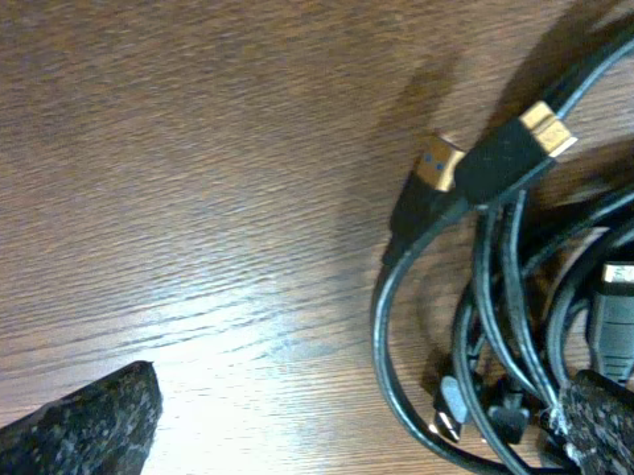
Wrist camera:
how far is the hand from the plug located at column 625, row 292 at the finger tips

74mm.

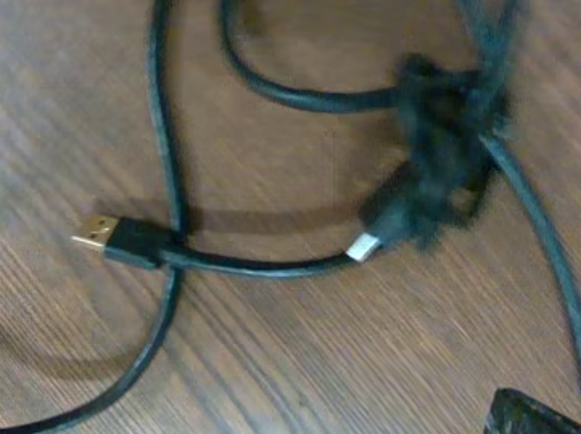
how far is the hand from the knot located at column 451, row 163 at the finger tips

124mm.

